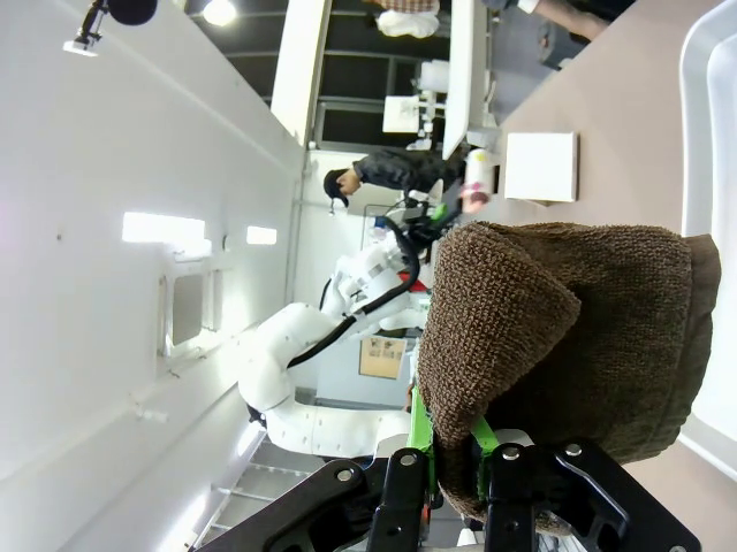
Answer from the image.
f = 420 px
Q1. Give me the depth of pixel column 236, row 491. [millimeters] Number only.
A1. 3640

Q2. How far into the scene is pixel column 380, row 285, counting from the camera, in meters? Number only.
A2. 1.038

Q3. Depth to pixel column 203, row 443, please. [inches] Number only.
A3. 128.6

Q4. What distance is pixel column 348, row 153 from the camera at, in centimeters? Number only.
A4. 600.2

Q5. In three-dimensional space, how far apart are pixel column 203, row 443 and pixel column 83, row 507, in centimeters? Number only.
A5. 163.2

